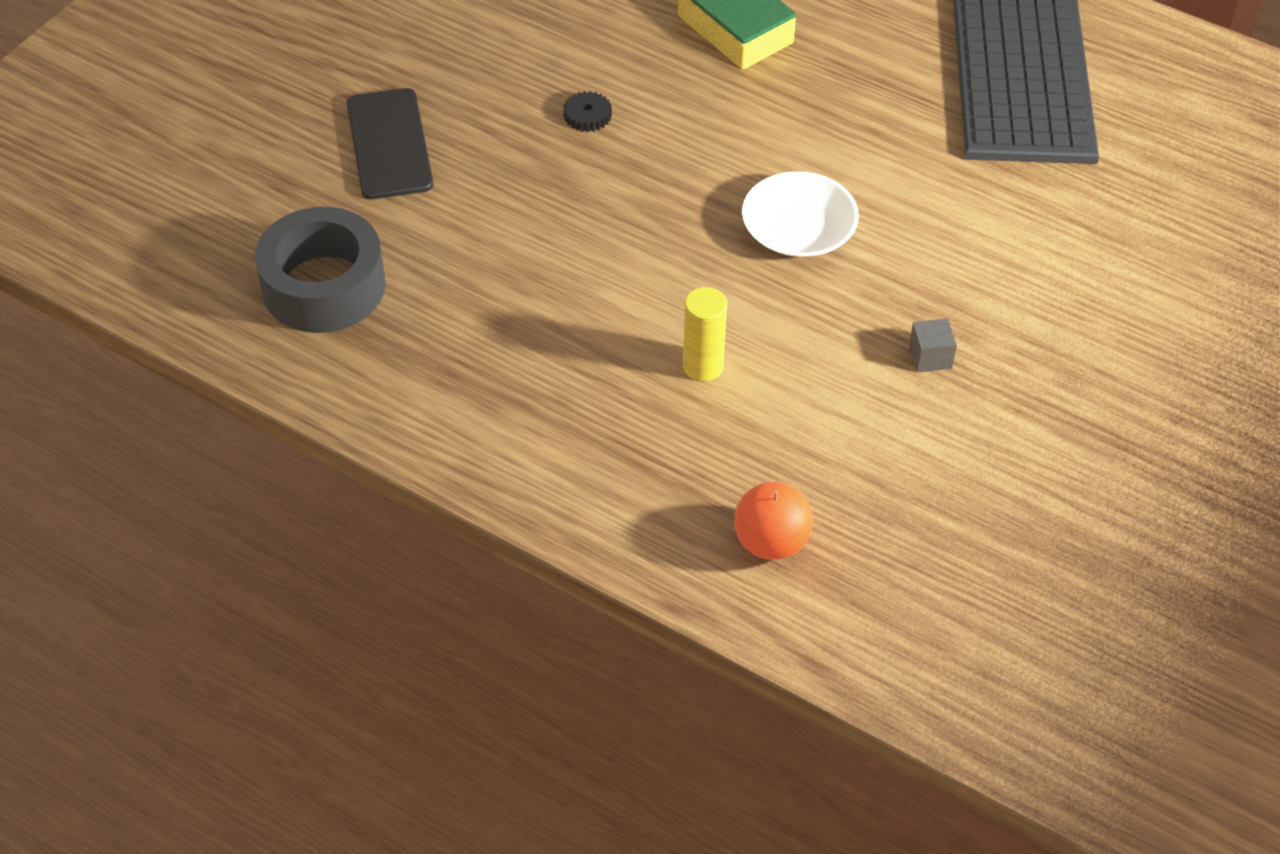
Q1. Could you work out the distance between the phone @ [389, 143] and the cube @ [932, 345]?
1) 1.1 feet
2) 1.9 feet
A1. 2

Q2. Quick one: depth of the spot at [763, 187]?
1) 6.2 feet
2) 3.1 feet
A2. 1

Q3. Would you say the bowl @ [800, 214] or the spot at [292, 459] is farther from the camera?
1) the spot at [292, 459]
2) the bowl @ [800, 214]
A3. 1

Q4. From this vantage point, how far off is the phone @ [389, 143]?
1) 3.4 feet
2) 6.4 feet
3) 1.8 feet
4) 12.1 feet
A4. 2

Q5. What distance separates the cube @ [932, 345] from the camera?
1) 5.8 feet
2) 9.6 feet
A5. 1

Q6. Between the spot at [105, 466] and the spot at [1011, 38], what's closest to the camera?
1) the spot at [105, 466]
2) the spot at [1011, 38]
A6. 2

Q7. What is the Euclidean distance between the spot at [747, 120] and the bowl @ [800, 214]?
1) 0.5 feet
2) 0.3 feet
3) 0.2 feet
A7. 1

